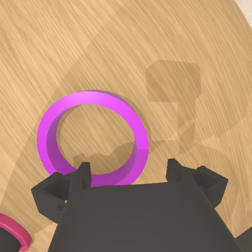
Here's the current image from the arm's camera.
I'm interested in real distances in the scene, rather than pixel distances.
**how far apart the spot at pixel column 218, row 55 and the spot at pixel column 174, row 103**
Close to 69 millimeters.

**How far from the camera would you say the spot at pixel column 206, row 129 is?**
About 150 millimeters from the camera.

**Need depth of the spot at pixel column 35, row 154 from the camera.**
Depth: 150 millimeters.

